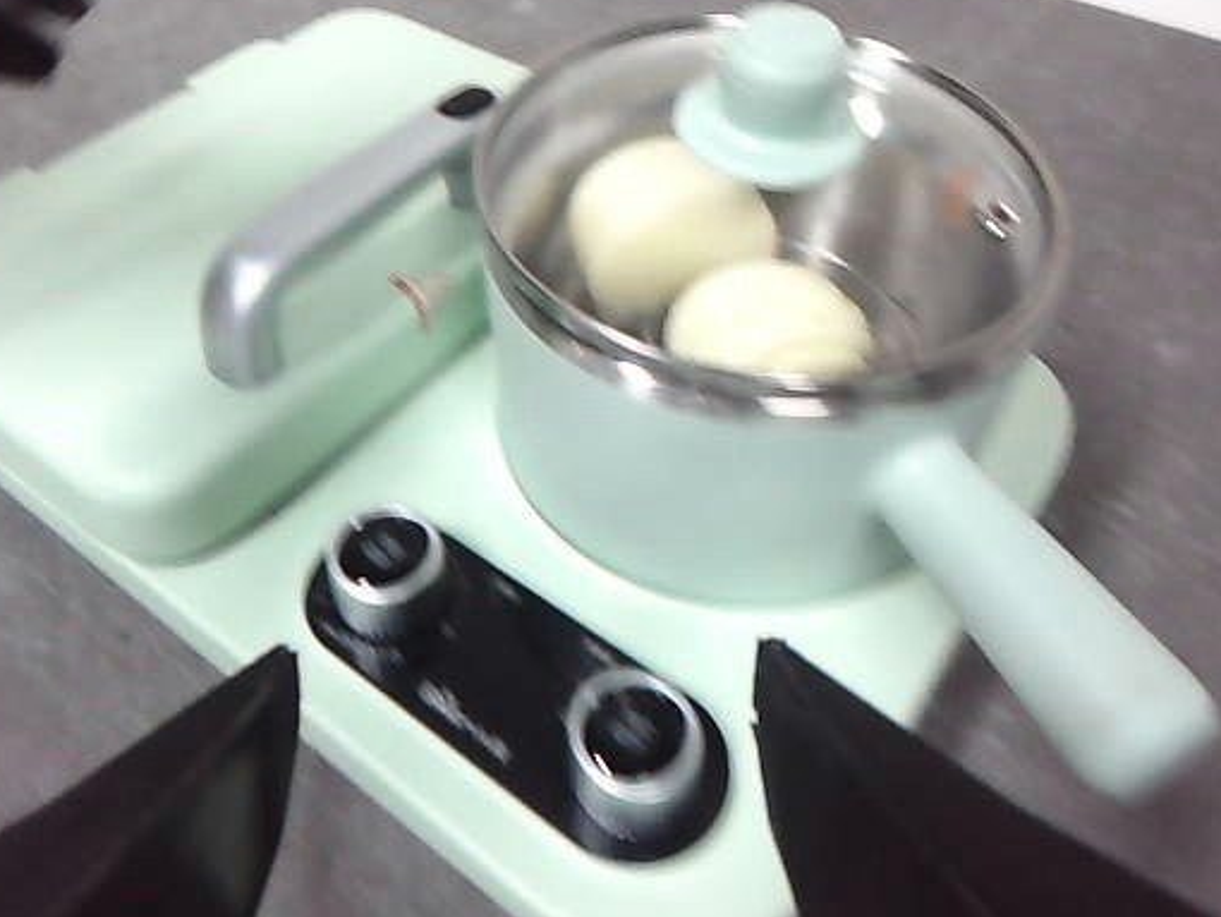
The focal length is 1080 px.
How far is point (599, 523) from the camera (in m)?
0.309
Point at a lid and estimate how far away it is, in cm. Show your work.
Position in the image: (889, 183)
Opposite edges: (494, 261), (1043, 166)
Size in pixels = sqrt((1043 - 494)^2 + (261 - 166)^2) = 557 px
True size ≈ 15.5 cm
Distance = focal length * true size / size in pixels = 1080 * 15.5 / 557 = 30.1 cm
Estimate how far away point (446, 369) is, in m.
0.376
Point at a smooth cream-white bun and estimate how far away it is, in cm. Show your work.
Position in the image: (760, 317)
Opposite edges: (672, 310), (868, 324)
Size in pixels = sqrt((868 - 672)^2 + (324 - 310)^2) = 196 px
True size ≈ 5.5 cm
Distance = focal length * true size / size in pixels = 1080 * 5.5 / 196 = 30.3 cm
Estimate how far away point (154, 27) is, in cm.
65.7
